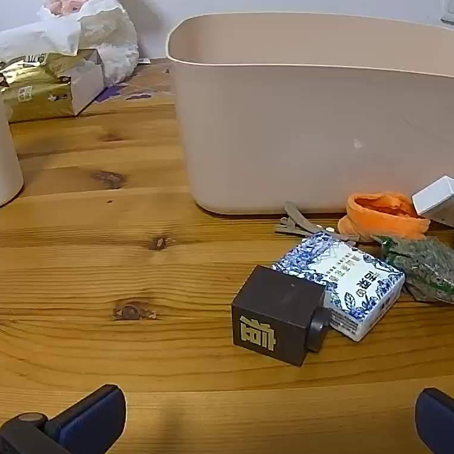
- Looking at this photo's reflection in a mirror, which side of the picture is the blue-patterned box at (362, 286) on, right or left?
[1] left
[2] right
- 1
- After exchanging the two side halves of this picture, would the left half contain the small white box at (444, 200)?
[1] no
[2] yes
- 2
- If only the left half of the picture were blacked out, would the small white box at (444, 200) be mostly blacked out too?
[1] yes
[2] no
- 2
